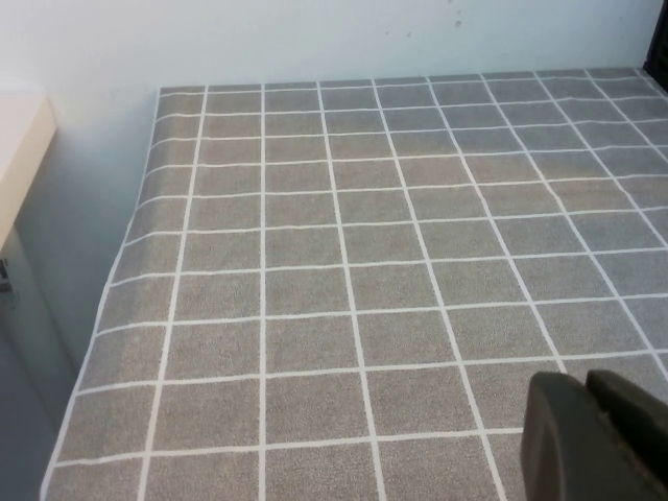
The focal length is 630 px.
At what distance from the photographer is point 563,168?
0.47 m

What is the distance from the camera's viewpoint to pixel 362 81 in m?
0.58

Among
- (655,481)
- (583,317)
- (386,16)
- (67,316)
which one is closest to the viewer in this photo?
(655,481)

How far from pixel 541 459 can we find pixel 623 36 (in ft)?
1.96

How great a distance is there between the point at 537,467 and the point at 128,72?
53.6 centimetres

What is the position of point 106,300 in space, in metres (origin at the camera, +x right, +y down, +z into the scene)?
(-0.129, 0.024, 0.366)

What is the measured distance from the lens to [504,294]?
0.37 meters

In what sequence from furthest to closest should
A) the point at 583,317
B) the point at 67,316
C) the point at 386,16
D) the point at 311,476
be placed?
the point at 67,316
the point at 386,16
the point at 583,317
the point at 311,476

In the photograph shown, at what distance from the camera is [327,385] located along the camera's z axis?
1.039 feet

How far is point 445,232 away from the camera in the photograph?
0.41 m

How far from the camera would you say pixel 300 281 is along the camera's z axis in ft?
1.23

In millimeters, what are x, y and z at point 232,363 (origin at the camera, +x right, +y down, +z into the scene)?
(-51, 54, 327)

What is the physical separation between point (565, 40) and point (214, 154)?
34.6 centimetres

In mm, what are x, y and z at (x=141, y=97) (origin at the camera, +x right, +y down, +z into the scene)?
(-170, -146, 572)

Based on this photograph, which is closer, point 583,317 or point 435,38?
point 583,317

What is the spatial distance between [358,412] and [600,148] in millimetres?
312

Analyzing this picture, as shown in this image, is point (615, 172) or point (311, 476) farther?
point (615, 172)

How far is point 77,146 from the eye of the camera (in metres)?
0.60

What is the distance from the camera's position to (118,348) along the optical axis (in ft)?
1.10

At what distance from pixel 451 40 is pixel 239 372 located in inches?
15.41

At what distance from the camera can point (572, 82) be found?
0.58 meters

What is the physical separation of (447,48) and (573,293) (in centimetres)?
30.1

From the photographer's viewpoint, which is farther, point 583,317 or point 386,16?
point 386,16
